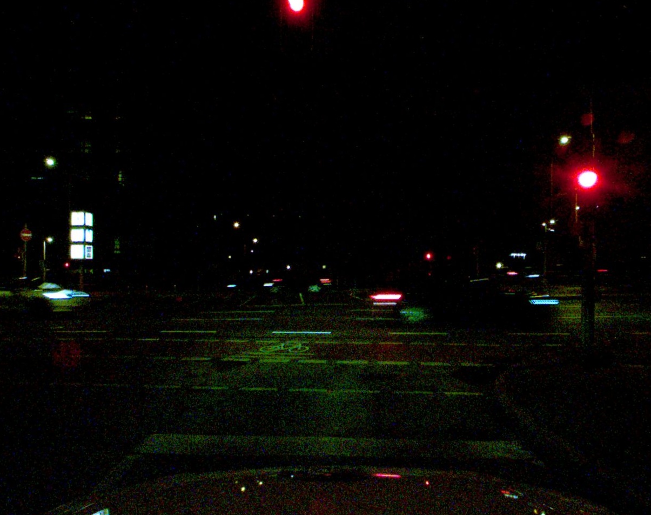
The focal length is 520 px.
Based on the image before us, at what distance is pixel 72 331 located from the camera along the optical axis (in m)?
14.1

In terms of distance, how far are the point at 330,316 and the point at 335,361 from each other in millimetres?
8528

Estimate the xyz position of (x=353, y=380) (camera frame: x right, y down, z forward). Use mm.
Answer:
(385, 1738, 7485)

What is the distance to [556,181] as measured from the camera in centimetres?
5102

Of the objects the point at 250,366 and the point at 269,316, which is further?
the point at 269,316

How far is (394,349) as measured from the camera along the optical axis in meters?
10.5

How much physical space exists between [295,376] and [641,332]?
988 centimetres

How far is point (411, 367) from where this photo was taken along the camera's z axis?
8540mm

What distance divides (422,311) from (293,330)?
146 inches

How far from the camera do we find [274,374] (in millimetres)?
7863

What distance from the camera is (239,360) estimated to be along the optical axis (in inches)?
355

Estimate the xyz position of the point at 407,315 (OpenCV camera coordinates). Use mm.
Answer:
(2278, 1588, 14730)

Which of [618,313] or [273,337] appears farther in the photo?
[618,313]

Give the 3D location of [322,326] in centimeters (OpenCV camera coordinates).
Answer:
(-12, 190, 1464)

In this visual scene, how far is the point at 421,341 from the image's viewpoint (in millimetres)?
11598

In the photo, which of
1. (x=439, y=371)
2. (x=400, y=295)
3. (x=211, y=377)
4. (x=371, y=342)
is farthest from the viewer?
(x=400, y=295)

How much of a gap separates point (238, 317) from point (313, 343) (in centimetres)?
704

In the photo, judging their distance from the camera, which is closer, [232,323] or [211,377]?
[211,377]

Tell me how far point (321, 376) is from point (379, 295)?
284 inches

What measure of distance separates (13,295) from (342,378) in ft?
53.4

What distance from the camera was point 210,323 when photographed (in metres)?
15.7

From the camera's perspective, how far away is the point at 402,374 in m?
7.98

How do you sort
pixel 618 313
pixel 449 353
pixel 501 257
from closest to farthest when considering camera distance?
pixel 449 353 < pixel 618 313 < pixel 501 257
